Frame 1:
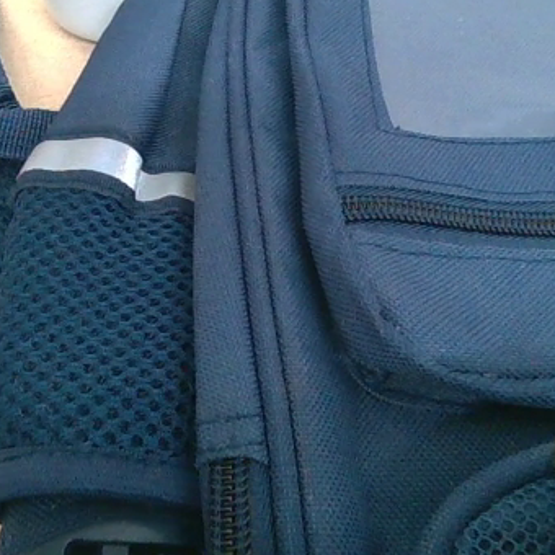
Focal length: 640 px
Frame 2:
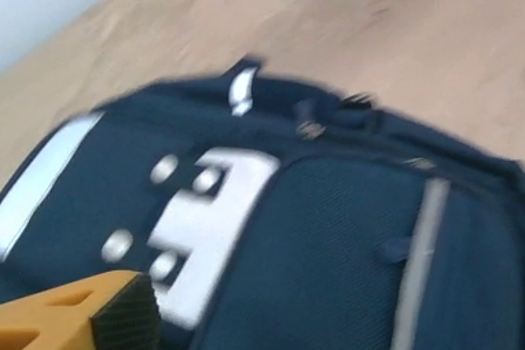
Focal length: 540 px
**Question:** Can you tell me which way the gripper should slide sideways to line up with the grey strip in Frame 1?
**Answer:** left

